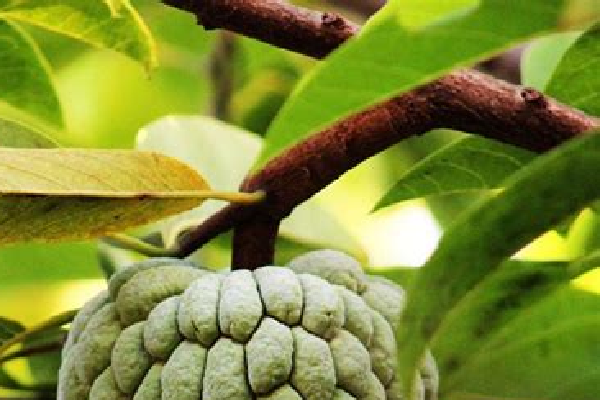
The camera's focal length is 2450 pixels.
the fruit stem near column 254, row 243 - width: 1.0 centimetres
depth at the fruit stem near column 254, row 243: 54.0 centimetres
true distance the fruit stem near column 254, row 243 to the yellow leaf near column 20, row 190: 6.9 centimetres
